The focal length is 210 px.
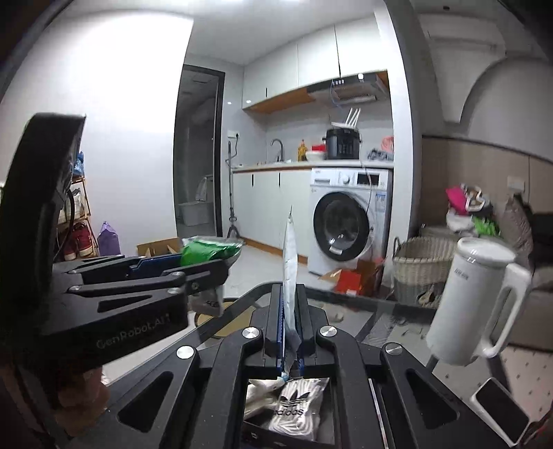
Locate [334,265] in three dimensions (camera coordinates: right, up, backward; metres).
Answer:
(0.350, -0.195, -1.530)

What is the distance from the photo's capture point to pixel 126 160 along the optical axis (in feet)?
3.500

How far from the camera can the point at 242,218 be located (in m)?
2.402

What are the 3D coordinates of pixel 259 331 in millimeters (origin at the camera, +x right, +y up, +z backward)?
(-11, -37, -79)

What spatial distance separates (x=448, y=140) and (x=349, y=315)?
1.701 m

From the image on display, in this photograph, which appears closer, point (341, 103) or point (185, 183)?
point (341, 103)

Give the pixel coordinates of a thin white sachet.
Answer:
[290,255]

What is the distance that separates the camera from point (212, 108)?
2.073 meters

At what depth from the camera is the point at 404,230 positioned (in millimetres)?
1192

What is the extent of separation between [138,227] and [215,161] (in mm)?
1335

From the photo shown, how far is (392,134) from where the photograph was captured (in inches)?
61.39

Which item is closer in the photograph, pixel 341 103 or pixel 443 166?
pixel 443 166

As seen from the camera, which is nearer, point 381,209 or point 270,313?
point 270,313

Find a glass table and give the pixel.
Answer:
[345, 307]

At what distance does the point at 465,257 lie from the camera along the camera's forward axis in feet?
0.867

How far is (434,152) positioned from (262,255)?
1905 millimetres

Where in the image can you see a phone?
[501, 411]

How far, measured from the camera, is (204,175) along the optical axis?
7.379 ft

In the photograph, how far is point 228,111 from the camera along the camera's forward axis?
2.154 meters

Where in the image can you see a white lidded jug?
(473,307)

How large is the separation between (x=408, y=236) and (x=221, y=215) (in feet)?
6.490
